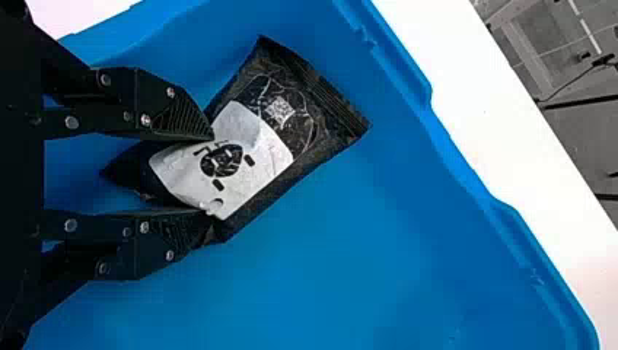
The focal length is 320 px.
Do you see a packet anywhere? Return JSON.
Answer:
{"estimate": true}
